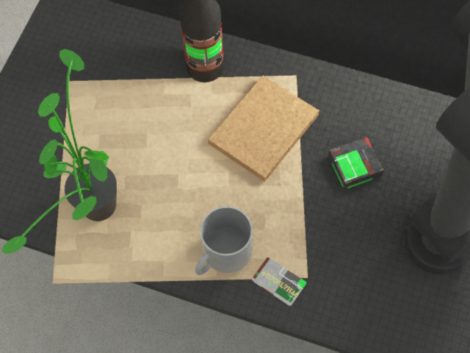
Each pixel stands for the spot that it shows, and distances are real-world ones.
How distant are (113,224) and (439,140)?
25.57 inches

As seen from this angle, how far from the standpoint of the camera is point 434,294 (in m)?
1.435

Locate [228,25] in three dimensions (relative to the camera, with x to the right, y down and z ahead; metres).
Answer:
(-0.015, -0.355, 1.888)

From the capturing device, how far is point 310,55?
74.21 inches

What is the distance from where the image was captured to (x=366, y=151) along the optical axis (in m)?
1.526

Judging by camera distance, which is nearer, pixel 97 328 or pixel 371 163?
pixel 371 163

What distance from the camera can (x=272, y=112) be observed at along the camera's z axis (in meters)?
1.571

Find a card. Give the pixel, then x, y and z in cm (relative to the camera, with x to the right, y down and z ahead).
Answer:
[278,281], at (7.9, 18.9, 145.0)

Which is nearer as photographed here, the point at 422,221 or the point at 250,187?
the point at 422,221

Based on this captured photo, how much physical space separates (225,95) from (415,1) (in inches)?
16.58

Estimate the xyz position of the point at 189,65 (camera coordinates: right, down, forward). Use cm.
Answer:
(-9.1, -22.0, 159.6)

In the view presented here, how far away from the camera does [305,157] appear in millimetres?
1554

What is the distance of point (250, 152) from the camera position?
60.49 inches

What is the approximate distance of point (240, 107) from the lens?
1.578m

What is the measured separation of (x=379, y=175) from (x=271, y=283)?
0.969ft

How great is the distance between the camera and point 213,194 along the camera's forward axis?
1524 mm

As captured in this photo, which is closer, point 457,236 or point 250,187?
point 457,236

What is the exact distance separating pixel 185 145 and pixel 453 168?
616mm
